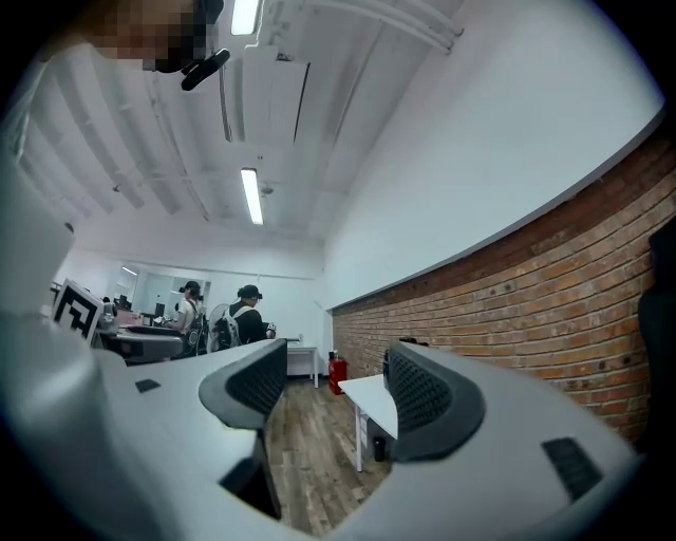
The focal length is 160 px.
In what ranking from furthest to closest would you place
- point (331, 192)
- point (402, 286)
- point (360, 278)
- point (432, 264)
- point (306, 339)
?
point (306, 339), point (331, 192), point (360, 278), point (402, 286), point (432, 264)

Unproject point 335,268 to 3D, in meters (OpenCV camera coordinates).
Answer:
(-0.040, 0.045, 2.770)

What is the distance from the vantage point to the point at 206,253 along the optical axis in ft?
9.797

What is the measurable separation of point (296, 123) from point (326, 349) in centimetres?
355.7

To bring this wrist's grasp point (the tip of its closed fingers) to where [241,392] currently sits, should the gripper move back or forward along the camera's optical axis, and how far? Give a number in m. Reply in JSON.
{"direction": "back", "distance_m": 0.056}

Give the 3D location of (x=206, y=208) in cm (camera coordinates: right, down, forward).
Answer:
(-281.1, -123.7, 276.4)

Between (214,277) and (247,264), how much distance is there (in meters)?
0.767

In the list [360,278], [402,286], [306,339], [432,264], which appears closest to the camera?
[432,264]

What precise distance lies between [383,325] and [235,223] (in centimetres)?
382.6

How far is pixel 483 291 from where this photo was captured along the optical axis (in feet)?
2.126

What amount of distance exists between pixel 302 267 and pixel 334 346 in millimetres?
1787

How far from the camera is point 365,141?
161.5 cm

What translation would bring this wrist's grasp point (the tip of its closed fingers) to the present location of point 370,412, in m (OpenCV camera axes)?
(0.139, 0.540, 0.403)

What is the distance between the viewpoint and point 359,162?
6.240ft

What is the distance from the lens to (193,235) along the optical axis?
117.97 inches

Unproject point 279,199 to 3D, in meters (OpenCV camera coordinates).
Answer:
(-1.034, -1.193, 2.634)

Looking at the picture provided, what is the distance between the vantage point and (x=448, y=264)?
88.0 centimetres

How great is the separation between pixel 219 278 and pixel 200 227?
1.429m

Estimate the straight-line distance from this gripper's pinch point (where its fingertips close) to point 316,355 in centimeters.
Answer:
298.6

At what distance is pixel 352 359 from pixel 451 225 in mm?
2108

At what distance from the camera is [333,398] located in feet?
6.304

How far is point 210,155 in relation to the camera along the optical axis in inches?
71.83

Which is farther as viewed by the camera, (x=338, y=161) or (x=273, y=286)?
(x=273, y=286)

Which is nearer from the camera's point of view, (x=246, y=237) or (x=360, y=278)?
(x=360, y=278)

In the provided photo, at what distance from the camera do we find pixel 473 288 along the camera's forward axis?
2.305 feet

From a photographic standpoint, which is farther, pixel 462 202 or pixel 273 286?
pixel 273 286

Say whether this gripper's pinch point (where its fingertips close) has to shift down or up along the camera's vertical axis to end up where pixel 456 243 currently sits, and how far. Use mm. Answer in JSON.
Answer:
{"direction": "up", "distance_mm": 168}
